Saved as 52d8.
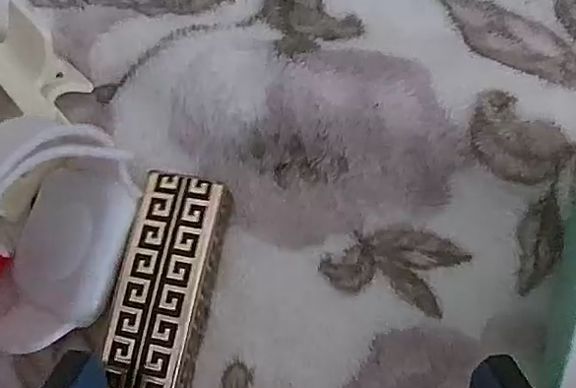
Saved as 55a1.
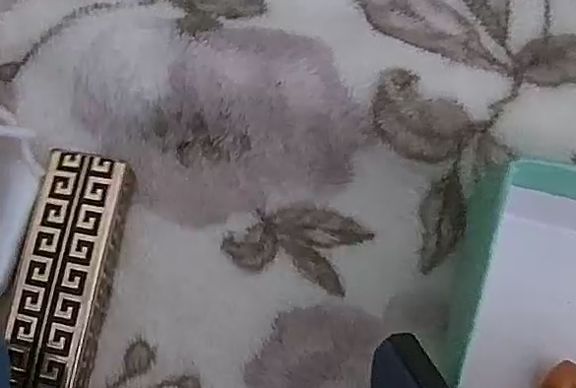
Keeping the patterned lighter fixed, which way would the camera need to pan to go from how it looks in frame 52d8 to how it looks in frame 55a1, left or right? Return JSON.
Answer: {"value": "right"}
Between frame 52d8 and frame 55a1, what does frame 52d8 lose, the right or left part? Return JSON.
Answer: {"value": "right"}
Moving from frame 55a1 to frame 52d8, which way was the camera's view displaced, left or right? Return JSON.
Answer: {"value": "left"}
